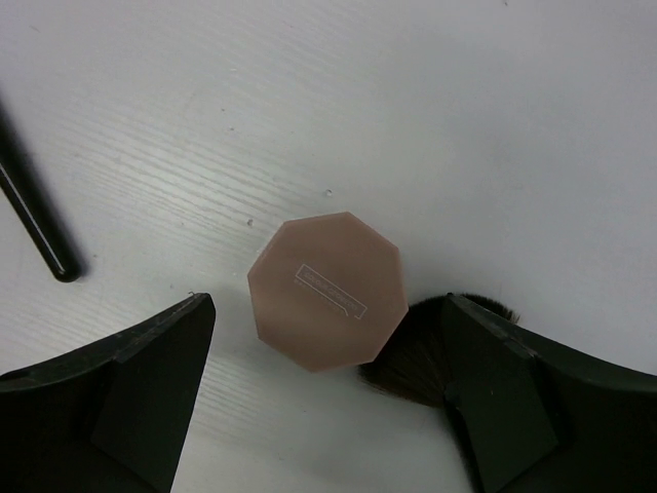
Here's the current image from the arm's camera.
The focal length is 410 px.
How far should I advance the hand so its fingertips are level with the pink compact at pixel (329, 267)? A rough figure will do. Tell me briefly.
Looks like 0.02 m.
